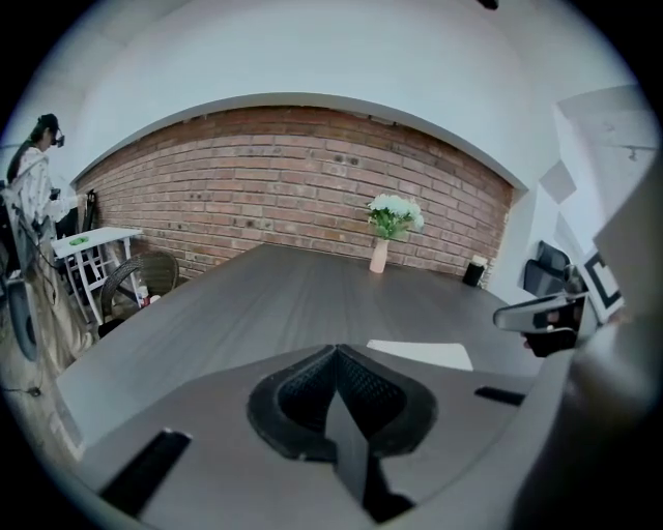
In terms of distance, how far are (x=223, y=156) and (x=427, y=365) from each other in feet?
3.33

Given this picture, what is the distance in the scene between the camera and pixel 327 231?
728 millimetres

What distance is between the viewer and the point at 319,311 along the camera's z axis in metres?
0.31

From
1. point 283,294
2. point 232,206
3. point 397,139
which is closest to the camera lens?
point 283,294

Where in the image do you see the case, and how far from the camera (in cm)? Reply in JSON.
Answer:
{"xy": [420, 355], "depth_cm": 19.1}

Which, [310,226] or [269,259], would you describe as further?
[310,226]

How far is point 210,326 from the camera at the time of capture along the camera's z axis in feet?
0.67

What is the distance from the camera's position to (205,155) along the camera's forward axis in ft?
1.93

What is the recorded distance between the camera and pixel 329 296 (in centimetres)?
37.3

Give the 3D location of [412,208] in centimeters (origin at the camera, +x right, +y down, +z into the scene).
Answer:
(25.0, -18.1, 45.3)

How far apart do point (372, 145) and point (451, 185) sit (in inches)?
17.91

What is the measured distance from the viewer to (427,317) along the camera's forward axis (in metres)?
0.34

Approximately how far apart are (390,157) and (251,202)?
69.2cm

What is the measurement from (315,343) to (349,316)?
0.10 meters

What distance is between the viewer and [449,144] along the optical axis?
0.58m

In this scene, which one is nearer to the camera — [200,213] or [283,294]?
[283,294]

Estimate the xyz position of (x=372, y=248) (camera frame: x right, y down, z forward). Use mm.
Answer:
(187, -80, 754)

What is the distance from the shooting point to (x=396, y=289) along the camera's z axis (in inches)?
18.65
